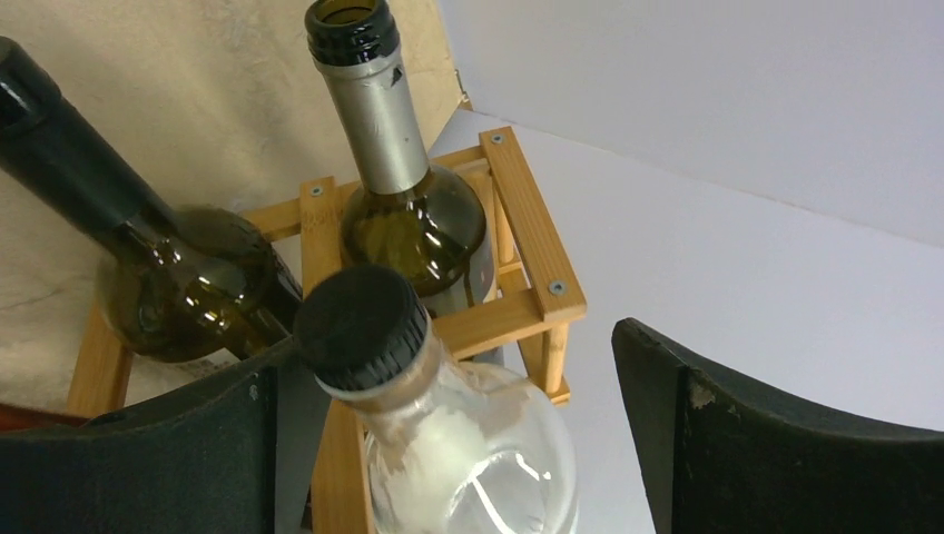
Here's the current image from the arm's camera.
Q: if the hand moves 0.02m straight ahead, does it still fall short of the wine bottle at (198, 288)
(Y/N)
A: Y
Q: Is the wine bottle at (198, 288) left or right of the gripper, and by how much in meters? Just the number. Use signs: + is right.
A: -0.116
